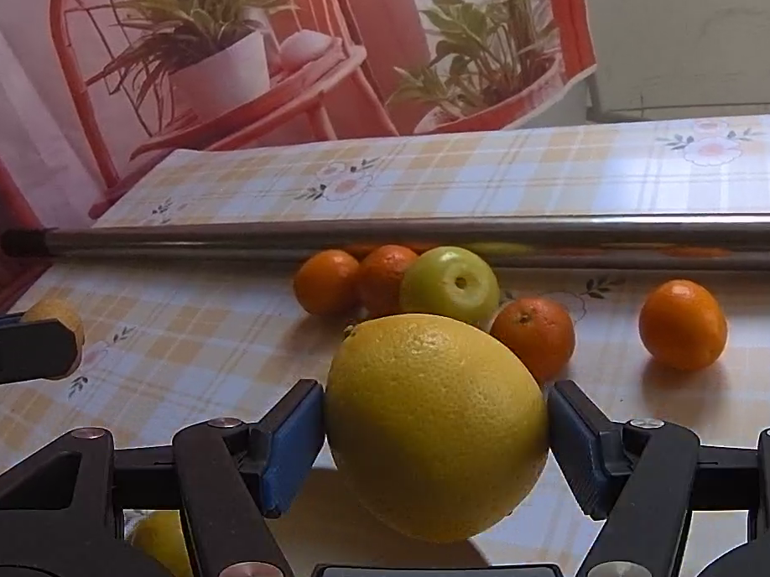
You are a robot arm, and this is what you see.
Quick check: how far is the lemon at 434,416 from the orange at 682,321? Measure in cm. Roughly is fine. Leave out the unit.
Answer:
15
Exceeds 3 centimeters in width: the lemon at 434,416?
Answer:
Yes.
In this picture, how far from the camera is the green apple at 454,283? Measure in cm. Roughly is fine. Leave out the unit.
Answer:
29
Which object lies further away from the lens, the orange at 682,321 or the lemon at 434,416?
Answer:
orange
